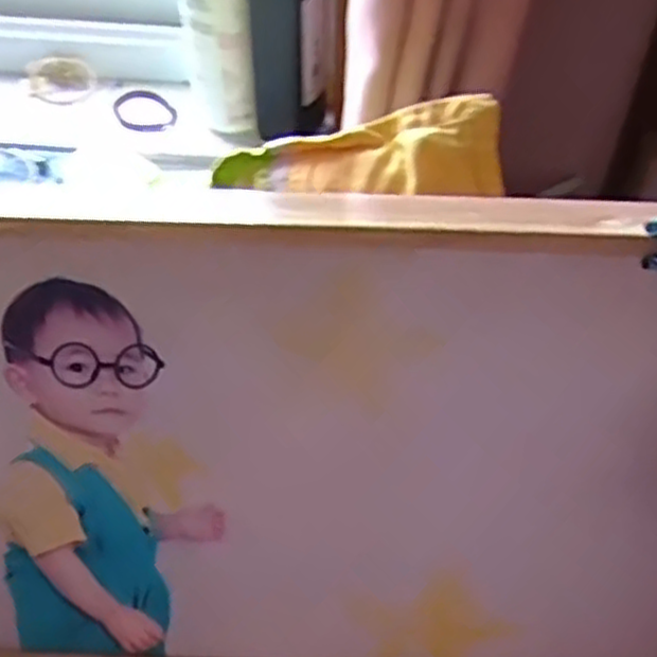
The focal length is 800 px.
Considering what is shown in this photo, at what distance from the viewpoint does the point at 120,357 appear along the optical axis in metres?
0.233

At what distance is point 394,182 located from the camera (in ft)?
1.400

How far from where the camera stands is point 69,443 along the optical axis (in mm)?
244

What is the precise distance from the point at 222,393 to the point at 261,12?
0.480 meters

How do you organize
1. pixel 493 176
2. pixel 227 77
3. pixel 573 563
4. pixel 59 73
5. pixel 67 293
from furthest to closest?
pixel 59 73 > pixel 227 77 > pixel 493 176 > pixel 573 563 > pixel 67 293

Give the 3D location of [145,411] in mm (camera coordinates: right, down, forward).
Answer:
(-54, 24, 239)

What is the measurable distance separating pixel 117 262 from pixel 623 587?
0.599 feet

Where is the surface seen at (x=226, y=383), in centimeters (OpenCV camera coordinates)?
(-3.0, 1.6, 23.6)

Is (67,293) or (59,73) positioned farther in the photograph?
(59,73)

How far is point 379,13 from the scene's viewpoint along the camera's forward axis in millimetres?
486

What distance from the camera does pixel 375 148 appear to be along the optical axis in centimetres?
44.5

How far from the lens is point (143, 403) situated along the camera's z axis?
238mm

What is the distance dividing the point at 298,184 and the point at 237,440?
0.250 meters

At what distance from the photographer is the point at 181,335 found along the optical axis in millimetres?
229

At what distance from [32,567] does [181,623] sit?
51 mm

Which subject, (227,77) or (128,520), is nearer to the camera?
(128,520)

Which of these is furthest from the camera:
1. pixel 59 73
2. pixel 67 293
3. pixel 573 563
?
pixel 59 73

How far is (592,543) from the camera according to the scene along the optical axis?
24.6 centimetres

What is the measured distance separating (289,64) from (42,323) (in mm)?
482

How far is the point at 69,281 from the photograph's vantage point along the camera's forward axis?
8.86 inches

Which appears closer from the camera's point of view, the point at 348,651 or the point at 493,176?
the point at 348,651

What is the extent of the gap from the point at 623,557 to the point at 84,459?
6.59 inches

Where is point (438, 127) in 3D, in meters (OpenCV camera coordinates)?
(0.058, -0.106, 0.420)
